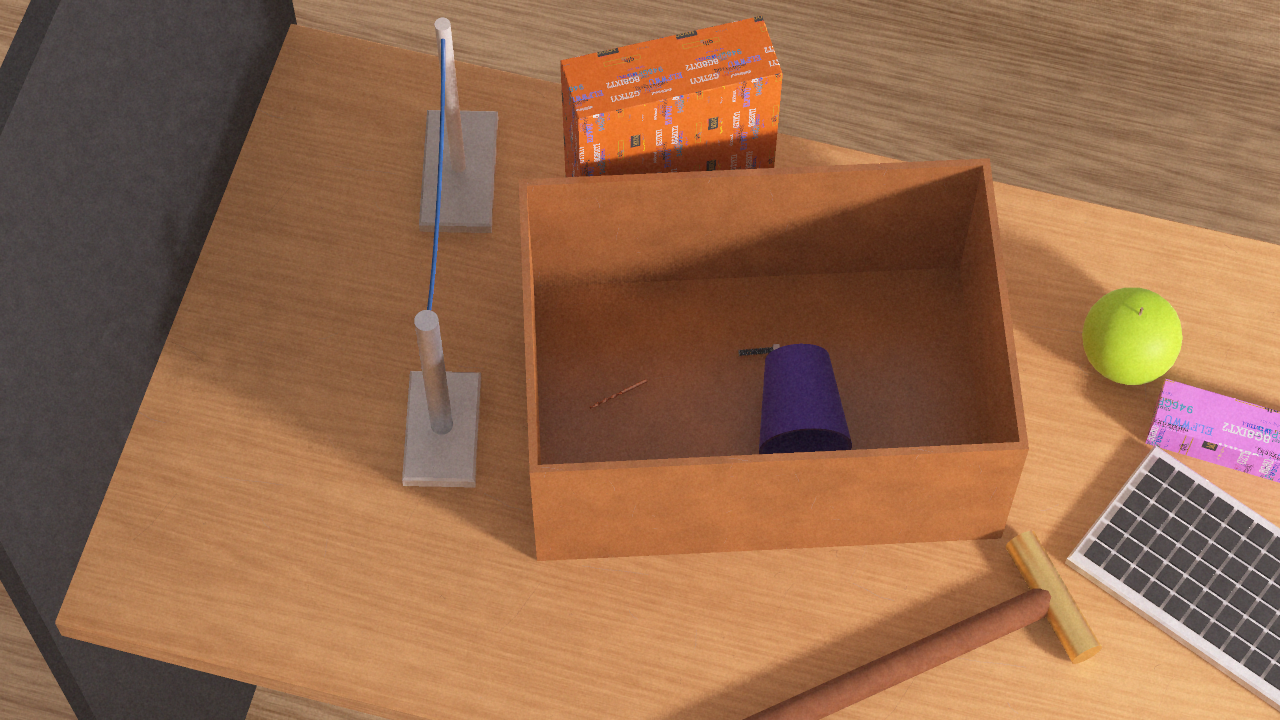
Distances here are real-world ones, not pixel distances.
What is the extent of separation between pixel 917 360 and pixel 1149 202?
3.287ft

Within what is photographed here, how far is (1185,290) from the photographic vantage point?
2.247 metres

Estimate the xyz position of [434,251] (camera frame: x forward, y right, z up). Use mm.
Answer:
(2068, -163, 86)

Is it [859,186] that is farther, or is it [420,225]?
[420,225]

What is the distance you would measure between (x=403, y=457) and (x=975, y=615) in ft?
1.601

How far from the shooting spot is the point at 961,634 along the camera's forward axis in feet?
6.802

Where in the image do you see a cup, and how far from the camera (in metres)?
(801, 403), 2.111 metres

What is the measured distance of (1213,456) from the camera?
7.086 feet

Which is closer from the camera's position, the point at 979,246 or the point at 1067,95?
the point at 979,246

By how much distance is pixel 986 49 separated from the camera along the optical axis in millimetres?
3223

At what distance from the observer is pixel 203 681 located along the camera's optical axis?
2610mm

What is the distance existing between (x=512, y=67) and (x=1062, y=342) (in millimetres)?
1165

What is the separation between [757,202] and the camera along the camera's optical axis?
213.8 centimetres

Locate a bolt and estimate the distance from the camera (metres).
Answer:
[758,350], 2.208 metres

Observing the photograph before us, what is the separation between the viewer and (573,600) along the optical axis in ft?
6.934

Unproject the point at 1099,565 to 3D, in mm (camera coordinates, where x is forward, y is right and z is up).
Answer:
(2111, 371, -166)

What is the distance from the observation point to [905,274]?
2.250 meters

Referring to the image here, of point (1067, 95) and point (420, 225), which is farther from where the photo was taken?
point (1067, 95)

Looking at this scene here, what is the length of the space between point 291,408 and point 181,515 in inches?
5.10
